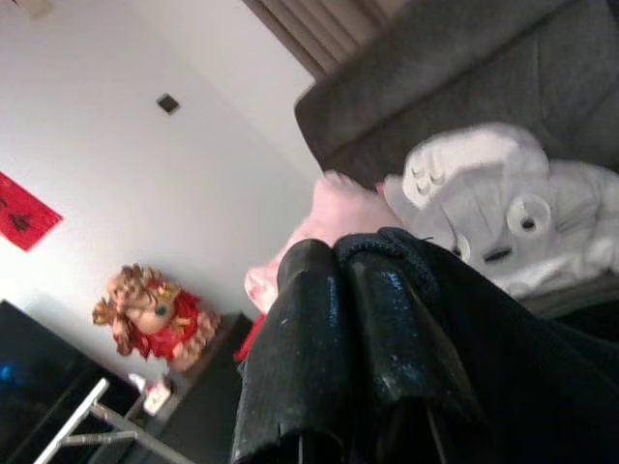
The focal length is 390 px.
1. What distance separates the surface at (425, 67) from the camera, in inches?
33.5 in.
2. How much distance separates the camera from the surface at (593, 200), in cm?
54.2 cm.
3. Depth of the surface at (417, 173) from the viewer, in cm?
82.5 cm.
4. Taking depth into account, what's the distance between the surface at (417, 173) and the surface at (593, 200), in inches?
13.3 in.
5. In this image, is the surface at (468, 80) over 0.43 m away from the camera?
Yes.
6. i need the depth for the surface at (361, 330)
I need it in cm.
6.5 cm.
